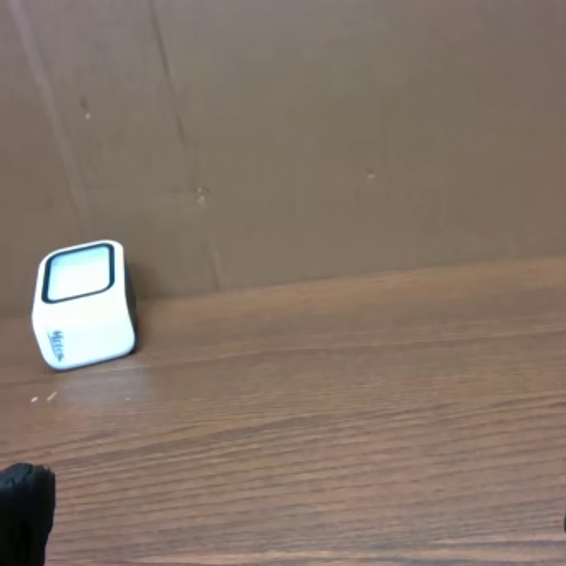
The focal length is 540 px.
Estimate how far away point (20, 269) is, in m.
0.67
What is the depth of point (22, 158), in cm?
60.3
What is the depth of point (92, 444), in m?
0.42
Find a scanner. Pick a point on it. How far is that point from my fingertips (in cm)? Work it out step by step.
Where the fingertips would meet: pixel (311, 494), depth ≈ 9.5 cm
Scanner: pixel (83, 306), depth ≈ 51.6 cm
Forward = object depth − fingertip depth = 51.6 − 9.5 = 42.1 cm
Right of the fingertips ≈ -21.9 cm
Down from the fingertips ≈ -2.6 cm
Total distance = √(forward² + right² + down²) = √(42.1² + (-21.9)² + (-2.6)²) = 47.5 cm
